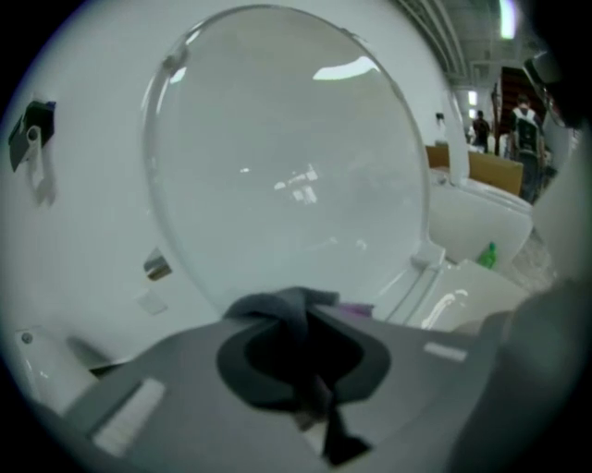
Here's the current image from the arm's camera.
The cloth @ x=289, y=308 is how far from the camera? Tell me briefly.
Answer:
8 centimeters, roughly.
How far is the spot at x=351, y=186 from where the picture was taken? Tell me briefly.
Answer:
Looks like 15 centimeters.
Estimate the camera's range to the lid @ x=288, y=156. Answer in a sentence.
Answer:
That's 11 centimeters.
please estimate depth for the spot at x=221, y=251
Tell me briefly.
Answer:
Roughly 9 centimeters from the viewpoint.
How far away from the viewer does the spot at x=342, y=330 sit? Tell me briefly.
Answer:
6 centimeters.
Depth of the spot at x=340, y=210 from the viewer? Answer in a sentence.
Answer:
I'd estimate 15 centimeters.
